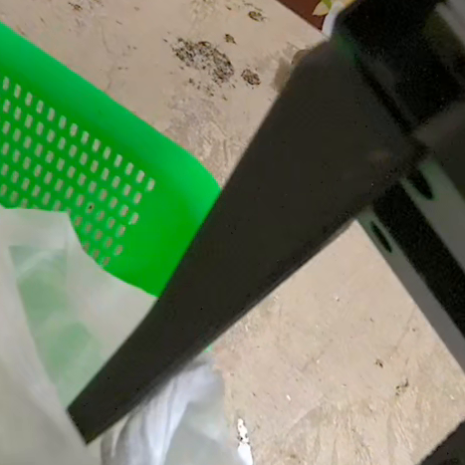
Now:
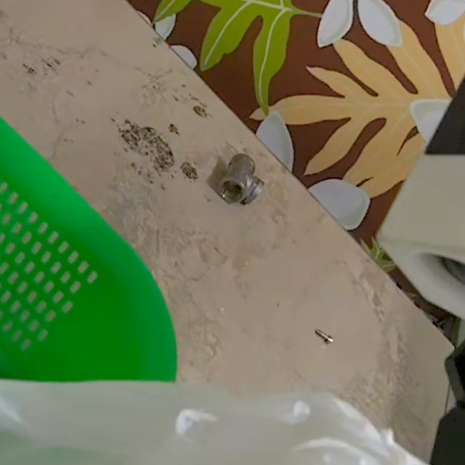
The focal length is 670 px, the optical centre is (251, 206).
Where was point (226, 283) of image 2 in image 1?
hidden
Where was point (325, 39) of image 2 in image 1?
out of view
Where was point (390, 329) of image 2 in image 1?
out of view
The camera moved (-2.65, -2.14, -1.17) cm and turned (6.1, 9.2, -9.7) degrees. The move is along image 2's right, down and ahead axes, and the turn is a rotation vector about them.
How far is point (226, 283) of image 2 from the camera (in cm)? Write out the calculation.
Match in image 1: hidden, so can't triangulate
Depth ≈ 55.9 cm
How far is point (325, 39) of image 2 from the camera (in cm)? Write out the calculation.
Match in image 1: out of view, so can't triangulate
Depth ≈ 74.3 cm
